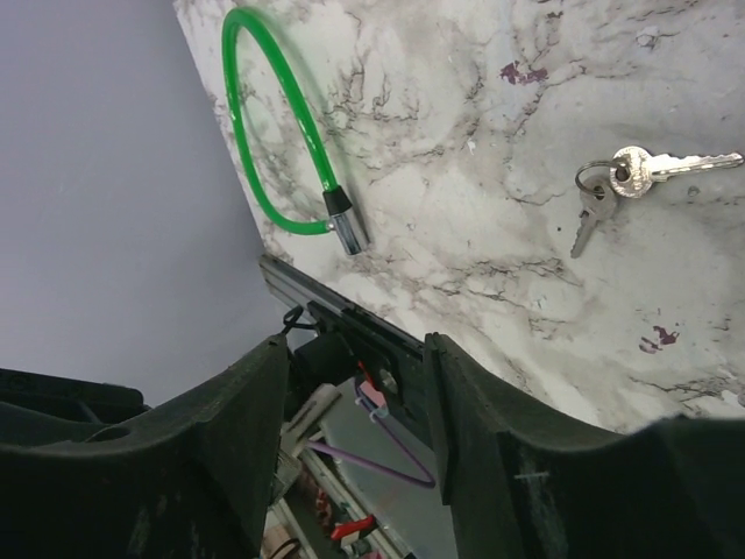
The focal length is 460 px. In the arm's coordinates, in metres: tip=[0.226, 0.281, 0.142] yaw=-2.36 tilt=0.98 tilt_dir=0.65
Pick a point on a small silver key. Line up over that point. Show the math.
Small silver key: pixel (643, 169)
Spot straight below the gripper: (597, 213)
Offset right in the picture ≈ 0.011 m
Offset up in the picture ≈ 0.026 m
Picture right, in the arm's axes = (cos(yaw), sin(yaw)) = (cos(-2.36), sin(-2.36)) = (-0.710, -0.704)
Picture up, in the arm's axes = (-sin(yaw), cos(yaw)) = (0.704, -0.710)
Move = offset right · picture right + offset up · picture up = 0.011 · (-0.710, -0.704) + 0.026 · (0.704, -0.710) = (0.010, -0.026) m
Goal = tip + move = (0.226, 0.281) + (0.010, -0.026) = (0.236, 0.255) m
Length of the move = √(0.010² + (-0.026)²) = 0.028 m
Lined up before moving (within 0.02 m)? 0.028 ≥ 0.02, so no
